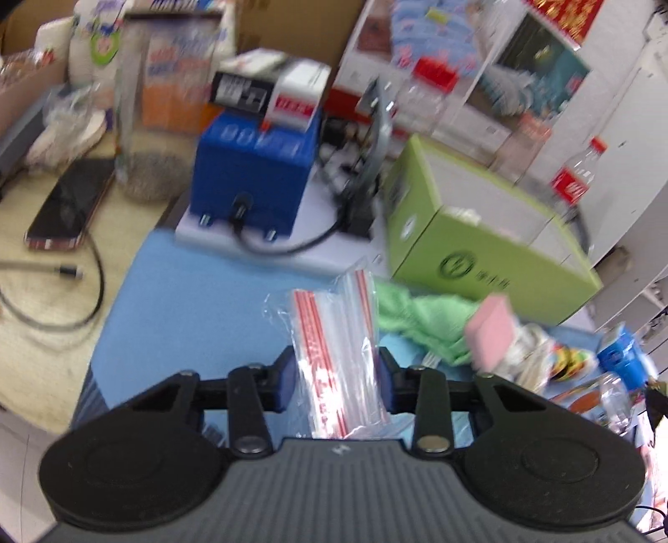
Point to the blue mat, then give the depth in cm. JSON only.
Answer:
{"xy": [201, 301], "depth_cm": 22.5}

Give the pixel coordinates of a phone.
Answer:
(71, 205)

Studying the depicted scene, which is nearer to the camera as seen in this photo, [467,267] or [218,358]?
[218,358]

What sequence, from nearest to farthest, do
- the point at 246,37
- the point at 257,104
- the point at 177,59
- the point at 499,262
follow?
1. the point at 177,59
2. the point at 257,104
3. the point at 499,262
4. the point at 246,37

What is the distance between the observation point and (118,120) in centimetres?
20.2

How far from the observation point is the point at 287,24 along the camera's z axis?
32.8 cm

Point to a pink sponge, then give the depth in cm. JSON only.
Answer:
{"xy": [493, 334], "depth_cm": 22.5}

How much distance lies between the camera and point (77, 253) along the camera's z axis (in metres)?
0.21

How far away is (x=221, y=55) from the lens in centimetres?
30.2

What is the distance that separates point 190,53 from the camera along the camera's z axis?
0.614 feet

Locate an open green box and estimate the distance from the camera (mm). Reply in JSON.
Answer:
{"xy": [480, 238], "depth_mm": 253}

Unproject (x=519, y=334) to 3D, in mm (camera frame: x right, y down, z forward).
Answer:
(174, 56, 268)

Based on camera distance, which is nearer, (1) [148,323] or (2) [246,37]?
(1) [148,323]

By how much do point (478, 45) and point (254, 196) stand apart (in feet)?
1.35

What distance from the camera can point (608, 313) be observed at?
2.055 ft

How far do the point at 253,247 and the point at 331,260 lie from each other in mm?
73

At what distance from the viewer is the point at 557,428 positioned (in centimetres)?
5.5

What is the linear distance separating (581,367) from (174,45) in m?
0.53

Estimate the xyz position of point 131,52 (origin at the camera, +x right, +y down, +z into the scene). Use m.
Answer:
(-0.173, -0.183, 0.157)

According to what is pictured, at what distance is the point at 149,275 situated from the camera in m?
0.22

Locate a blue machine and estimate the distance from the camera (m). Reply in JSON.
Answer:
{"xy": [255, 167], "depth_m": 0.227}

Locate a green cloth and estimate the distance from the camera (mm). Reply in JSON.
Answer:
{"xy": [418, 318], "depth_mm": 264}

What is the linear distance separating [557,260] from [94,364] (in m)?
0.55
